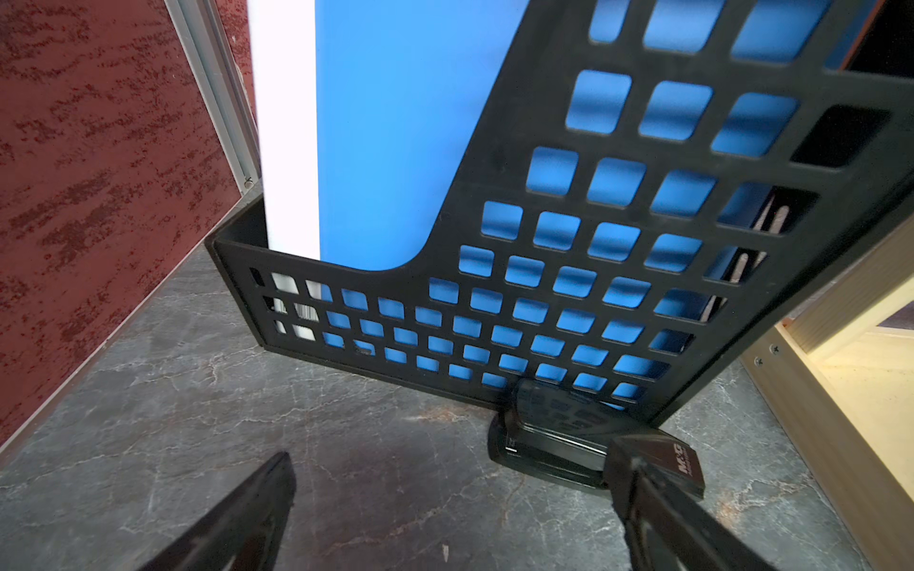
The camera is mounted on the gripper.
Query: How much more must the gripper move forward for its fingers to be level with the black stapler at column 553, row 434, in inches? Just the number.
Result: 1.8
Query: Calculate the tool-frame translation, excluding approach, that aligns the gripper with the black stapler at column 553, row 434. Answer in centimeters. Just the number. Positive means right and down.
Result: (+4.8, +4.2)
